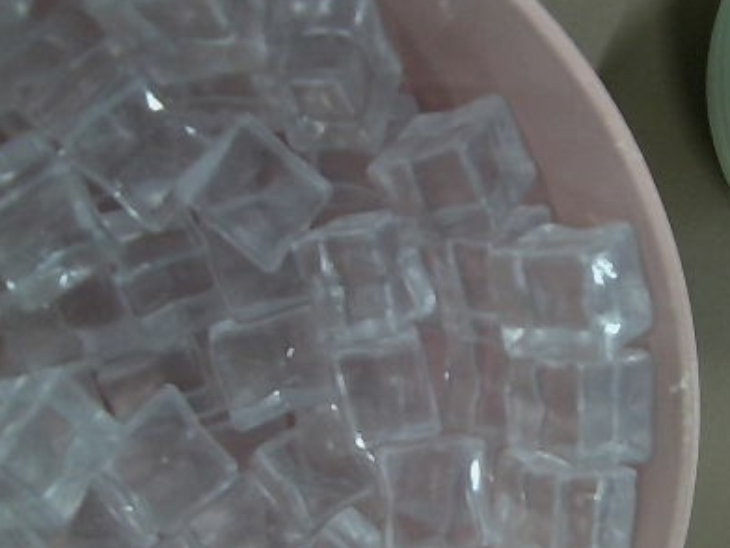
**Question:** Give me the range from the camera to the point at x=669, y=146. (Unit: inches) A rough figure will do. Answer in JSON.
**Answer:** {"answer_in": 10}

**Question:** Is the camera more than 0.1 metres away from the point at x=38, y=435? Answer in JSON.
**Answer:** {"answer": true}

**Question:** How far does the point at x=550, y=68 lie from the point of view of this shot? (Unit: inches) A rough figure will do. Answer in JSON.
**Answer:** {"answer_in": 7}

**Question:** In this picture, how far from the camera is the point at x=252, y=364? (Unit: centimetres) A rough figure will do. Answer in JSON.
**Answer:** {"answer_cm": 20}

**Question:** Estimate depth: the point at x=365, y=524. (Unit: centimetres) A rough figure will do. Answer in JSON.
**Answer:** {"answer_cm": 19}

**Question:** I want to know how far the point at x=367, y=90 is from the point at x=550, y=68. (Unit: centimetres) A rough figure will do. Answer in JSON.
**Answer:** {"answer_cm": 4}

